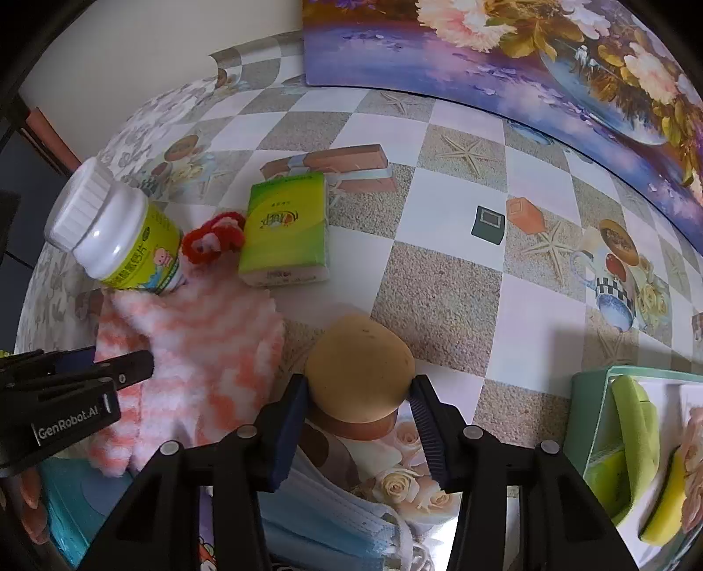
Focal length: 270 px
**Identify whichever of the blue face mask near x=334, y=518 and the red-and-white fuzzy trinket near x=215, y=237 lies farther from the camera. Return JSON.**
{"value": "red-and-white fuzzy trinket"}

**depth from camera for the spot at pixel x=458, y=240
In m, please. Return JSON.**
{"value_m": 0.147}

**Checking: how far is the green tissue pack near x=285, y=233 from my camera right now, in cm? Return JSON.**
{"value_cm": 13.2}

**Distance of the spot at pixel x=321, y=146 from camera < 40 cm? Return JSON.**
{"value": true}

